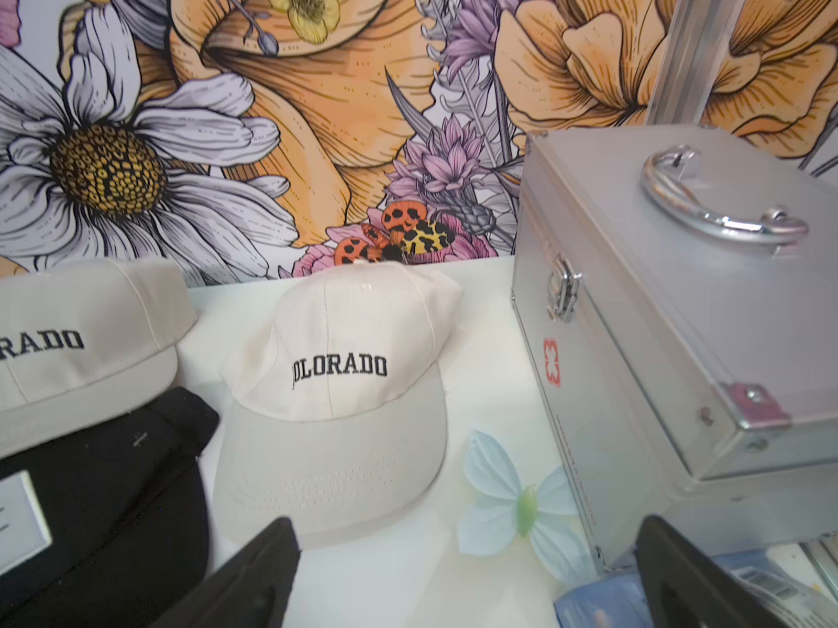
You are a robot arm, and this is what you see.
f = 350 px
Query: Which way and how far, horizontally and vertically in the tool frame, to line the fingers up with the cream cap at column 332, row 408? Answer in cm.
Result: Left: 10.6 cm, then down: 8.7 cm.
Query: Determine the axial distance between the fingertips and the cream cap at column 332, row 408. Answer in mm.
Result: 156 mm.
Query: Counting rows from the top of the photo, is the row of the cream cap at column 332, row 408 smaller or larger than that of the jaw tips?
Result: Smaller.
